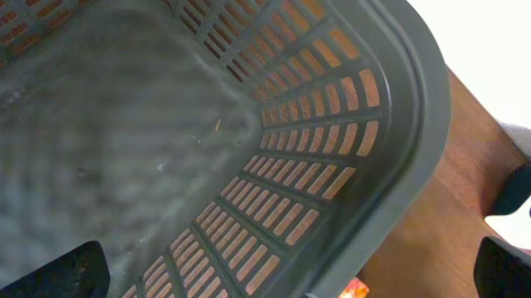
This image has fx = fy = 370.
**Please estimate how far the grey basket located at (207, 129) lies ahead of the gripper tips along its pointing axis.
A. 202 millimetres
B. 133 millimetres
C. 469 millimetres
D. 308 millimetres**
D. 308 millimetres

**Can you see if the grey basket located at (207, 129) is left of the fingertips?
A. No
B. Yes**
B. Yes

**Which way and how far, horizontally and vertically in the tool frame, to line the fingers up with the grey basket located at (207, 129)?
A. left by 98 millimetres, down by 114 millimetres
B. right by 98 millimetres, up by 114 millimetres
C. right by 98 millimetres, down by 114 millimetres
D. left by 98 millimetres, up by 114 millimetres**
A. left by 98 millimetres, down by 114 millimetres

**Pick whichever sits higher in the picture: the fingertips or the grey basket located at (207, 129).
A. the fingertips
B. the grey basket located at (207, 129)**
B. the grey basket located at (207, 129)

